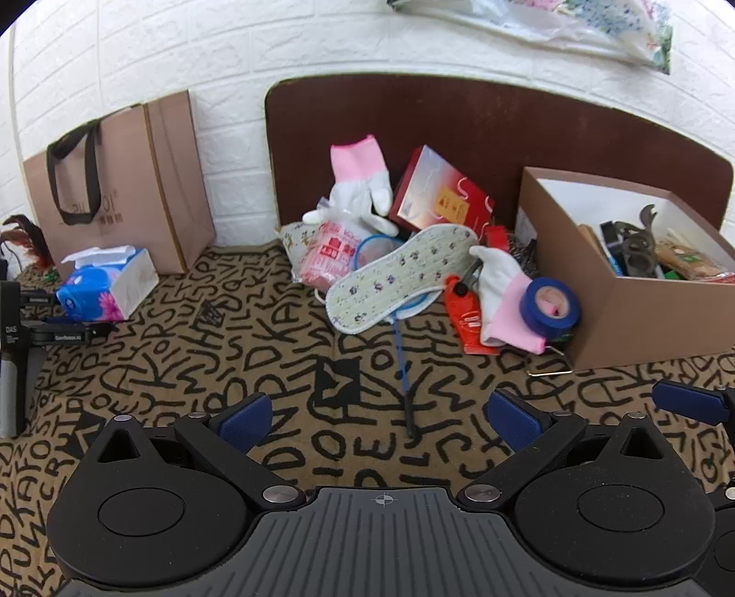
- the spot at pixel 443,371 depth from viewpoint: 0.31 metres
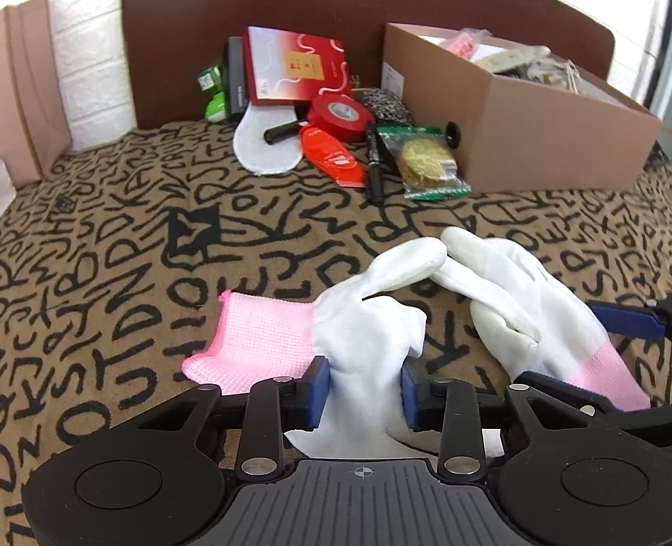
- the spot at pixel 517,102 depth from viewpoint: 0.23 metres
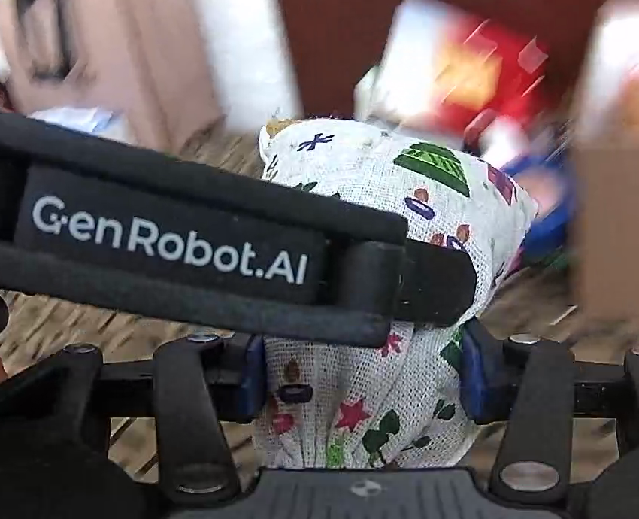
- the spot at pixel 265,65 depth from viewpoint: 0.66 metres
